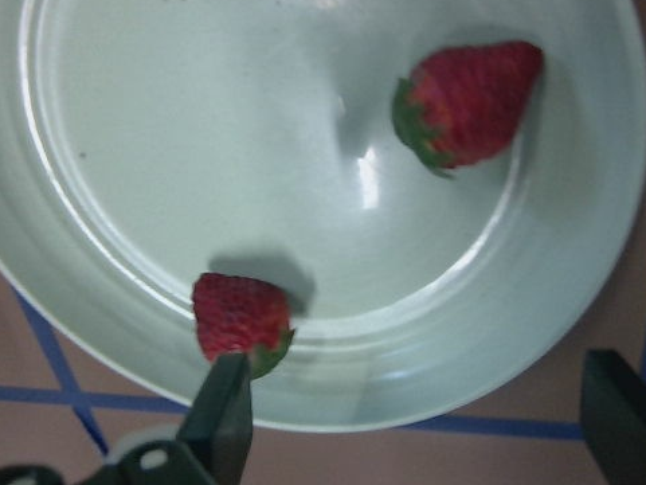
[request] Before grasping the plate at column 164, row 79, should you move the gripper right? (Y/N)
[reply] N
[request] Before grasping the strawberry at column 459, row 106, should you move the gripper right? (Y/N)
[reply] Y
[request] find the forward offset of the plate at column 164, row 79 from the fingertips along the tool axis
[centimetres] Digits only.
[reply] 3.3
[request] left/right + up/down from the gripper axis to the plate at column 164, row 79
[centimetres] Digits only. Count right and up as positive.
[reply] [-7.1, 7.4]
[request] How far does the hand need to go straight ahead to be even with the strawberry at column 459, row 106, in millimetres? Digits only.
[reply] 11
